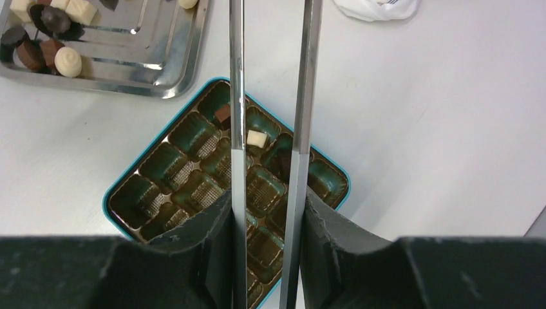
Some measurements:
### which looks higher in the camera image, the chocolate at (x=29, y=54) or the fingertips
the chocolate at (x=29, y=54)

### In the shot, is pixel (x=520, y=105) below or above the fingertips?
above

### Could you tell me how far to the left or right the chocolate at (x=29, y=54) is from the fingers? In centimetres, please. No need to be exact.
29 centimetres to the left

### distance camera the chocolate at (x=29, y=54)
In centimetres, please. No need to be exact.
34 centimetres

